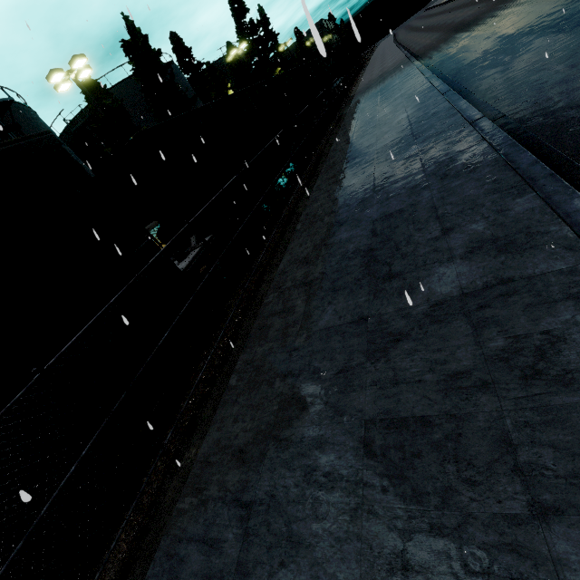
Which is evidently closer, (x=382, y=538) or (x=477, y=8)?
(x=382, y=538)

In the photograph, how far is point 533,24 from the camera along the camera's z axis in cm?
1196

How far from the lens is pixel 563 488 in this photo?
1961mm

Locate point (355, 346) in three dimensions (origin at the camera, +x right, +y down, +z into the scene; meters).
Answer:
(0.90, 0.77, 3.96)

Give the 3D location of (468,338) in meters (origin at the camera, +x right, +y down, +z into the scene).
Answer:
(1.93, 0.52, 3.13)

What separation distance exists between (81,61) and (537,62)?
18696mm

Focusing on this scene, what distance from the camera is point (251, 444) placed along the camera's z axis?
3.72 meters

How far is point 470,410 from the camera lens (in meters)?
2.61

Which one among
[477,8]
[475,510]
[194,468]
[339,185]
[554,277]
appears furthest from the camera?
[477,8]

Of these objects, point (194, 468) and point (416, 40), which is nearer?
point (194, 468)

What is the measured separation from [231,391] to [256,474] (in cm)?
157

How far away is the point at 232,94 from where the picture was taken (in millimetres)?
11125

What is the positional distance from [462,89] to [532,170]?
8.42m

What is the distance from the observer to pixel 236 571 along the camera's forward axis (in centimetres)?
271

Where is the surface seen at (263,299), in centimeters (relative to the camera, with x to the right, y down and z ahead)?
(-67, 24, 725)

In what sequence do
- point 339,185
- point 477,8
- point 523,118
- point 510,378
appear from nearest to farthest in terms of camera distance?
point 510,378, point 523,118, point 339,185, point 477,8

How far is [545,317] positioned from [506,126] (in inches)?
236

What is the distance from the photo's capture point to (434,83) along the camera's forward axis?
41.4 feet

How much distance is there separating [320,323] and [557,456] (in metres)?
3.11

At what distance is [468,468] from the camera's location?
232cm

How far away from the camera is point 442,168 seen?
640cm

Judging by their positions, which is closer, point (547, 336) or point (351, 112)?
point (547, 336)

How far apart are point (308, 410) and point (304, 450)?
0.49 m
